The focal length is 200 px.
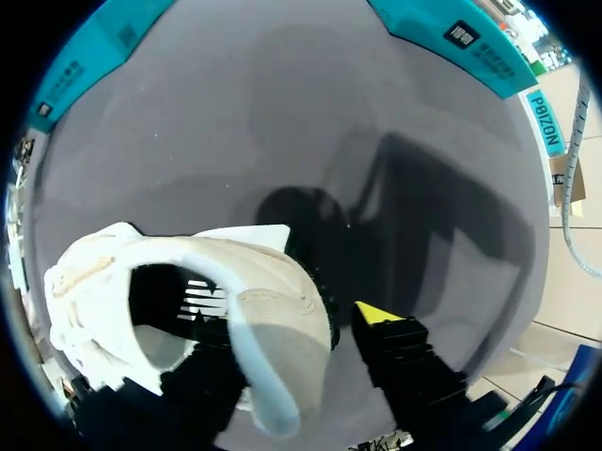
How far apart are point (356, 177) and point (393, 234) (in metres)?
0.060

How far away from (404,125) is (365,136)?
0.053m

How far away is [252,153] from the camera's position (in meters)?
0.144

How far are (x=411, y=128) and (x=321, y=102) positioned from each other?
97mm

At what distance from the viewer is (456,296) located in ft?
0.606

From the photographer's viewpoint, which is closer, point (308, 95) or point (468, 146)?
point (308, 95)

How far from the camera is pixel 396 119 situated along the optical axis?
0.540ft

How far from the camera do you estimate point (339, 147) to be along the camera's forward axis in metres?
0.155

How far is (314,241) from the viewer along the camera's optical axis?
154 millimetres

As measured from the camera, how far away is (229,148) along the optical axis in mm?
140

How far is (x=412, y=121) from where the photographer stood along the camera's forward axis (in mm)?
168

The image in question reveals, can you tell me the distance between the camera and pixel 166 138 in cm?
12.8

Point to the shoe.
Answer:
[188, 281]

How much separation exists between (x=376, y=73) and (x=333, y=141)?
4.47 inches

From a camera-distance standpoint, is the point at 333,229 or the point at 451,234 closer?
the point at 333,229

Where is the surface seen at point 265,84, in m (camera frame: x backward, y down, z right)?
(-0.142, -0.136, -0.045)

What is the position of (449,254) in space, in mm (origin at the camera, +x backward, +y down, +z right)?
(-179, 25, 148)
